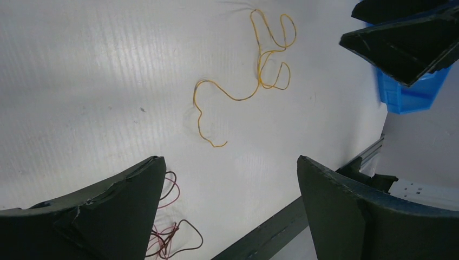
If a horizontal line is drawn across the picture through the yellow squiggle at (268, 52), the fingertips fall below it.
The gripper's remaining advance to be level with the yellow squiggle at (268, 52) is 207 millimetres.
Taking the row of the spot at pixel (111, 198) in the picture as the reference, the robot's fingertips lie above it.
